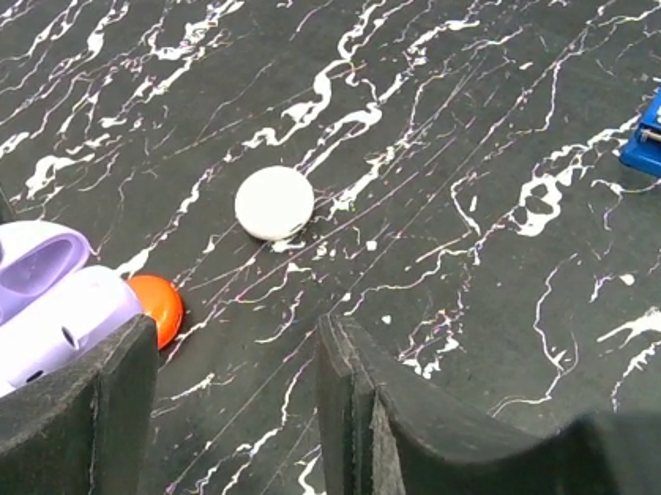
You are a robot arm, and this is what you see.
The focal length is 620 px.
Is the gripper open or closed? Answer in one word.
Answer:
Open
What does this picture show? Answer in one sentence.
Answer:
A gripper's dark jaws are over a marbled surface with a round white object, a lilac object, a rounded orange object and part of a blue object at the right edge.
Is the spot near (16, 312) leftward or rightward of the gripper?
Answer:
left
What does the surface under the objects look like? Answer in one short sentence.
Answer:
It is a black marble-patterned surface with white veins.
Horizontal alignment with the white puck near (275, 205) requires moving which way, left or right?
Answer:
right
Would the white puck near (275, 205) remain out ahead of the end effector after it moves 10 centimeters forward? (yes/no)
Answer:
yes
